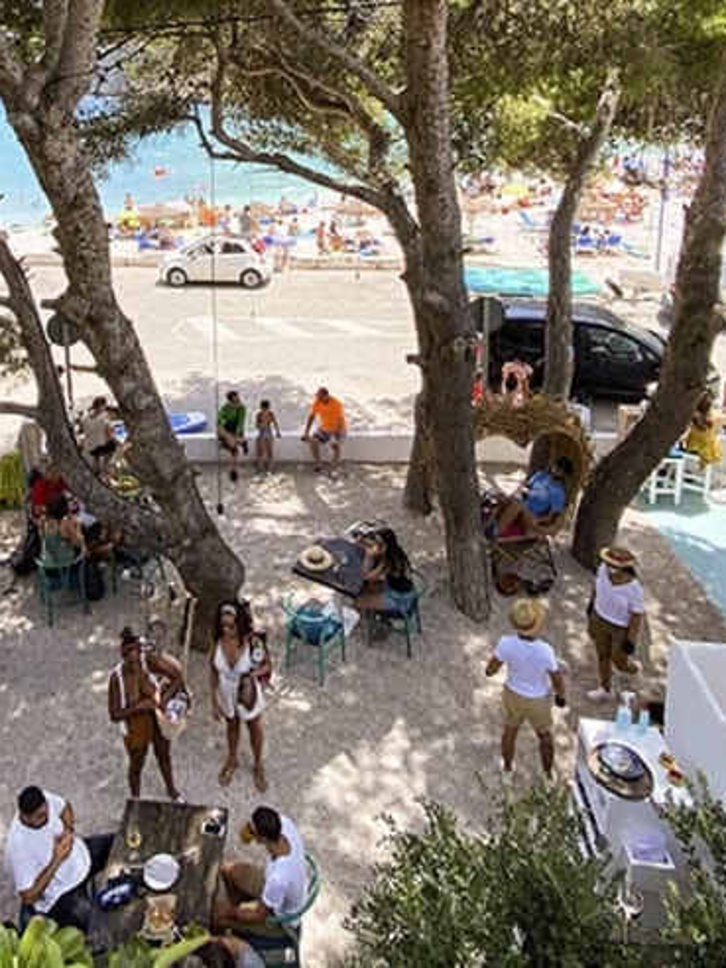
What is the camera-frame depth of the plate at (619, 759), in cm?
552.7
